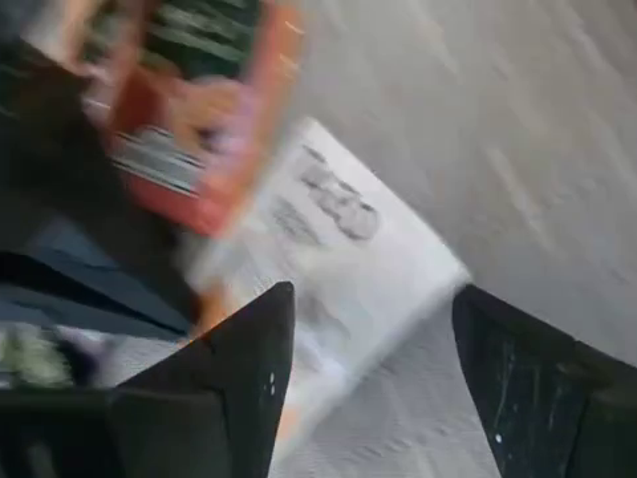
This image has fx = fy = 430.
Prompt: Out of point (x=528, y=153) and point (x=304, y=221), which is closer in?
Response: point (x=528, y=153)

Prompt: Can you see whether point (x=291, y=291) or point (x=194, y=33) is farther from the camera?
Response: point (x=194, y=33)

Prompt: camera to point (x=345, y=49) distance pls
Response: approx. 4.8 inches

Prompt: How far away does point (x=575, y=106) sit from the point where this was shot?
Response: approx. 3.9 inches

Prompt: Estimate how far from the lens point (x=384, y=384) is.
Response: approx. 4.6 inches

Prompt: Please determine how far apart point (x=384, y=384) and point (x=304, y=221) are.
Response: approx. 2.0 inches

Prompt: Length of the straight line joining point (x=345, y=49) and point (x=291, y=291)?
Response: approx. 2.8 inches

